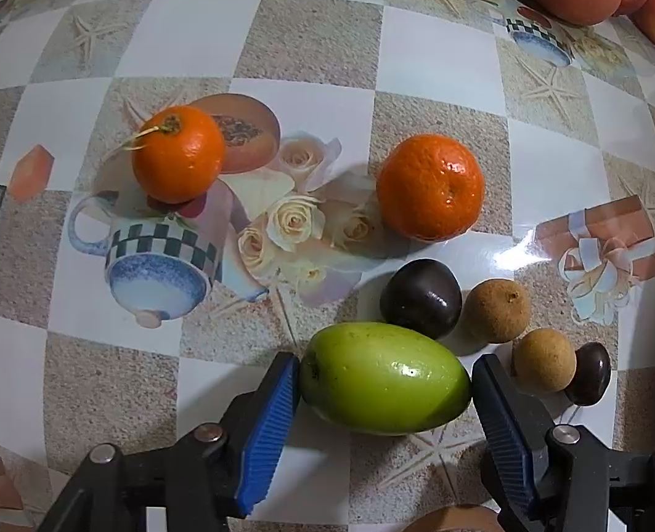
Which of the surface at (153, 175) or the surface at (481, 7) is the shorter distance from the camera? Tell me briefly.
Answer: Closer: the surface at (153, 175)
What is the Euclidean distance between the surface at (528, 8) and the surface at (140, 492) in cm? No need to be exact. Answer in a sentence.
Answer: They're about 32cm apart.
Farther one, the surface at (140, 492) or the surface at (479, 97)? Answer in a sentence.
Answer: The surface at (479, 97) is deeper.
